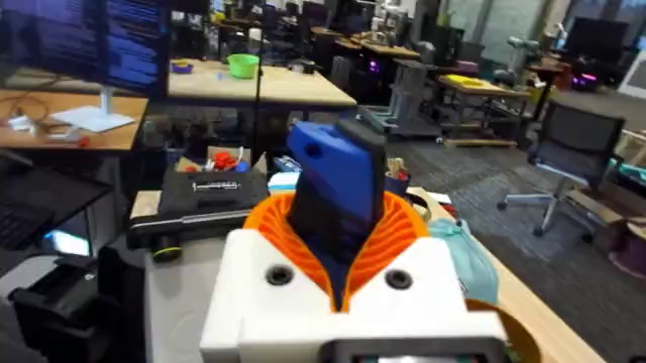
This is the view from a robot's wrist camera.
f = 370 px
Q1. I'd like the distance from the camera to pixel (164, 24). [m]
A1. Approximately 1.298 meters.

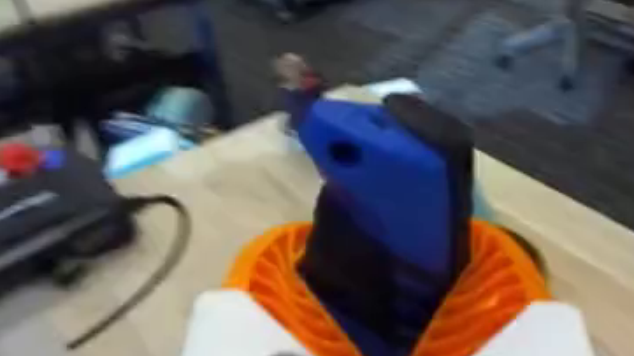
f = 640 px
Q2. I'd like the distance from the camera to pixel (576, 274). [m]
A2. Approximately 0.746 meters.

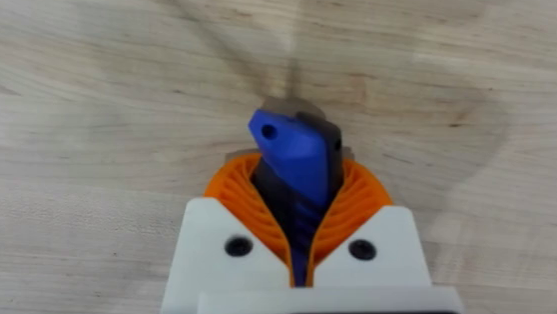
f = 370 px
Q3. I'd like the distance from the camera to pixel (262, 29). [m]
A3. Approximately 0.172 meters.

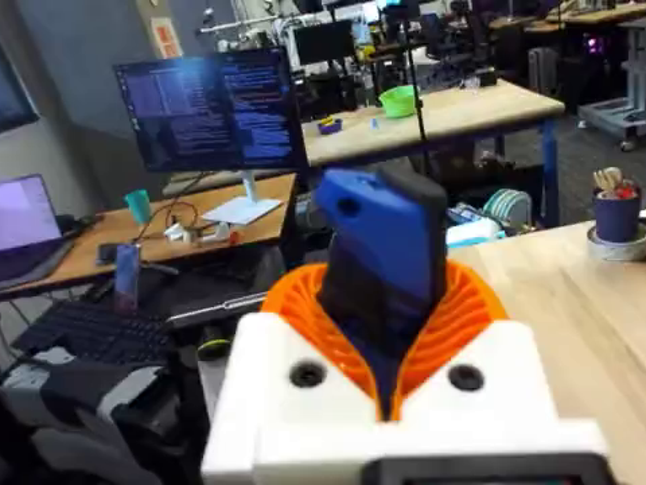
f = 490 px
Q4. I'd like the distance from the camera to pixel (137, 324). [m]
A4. Approximately 0.927 meters.

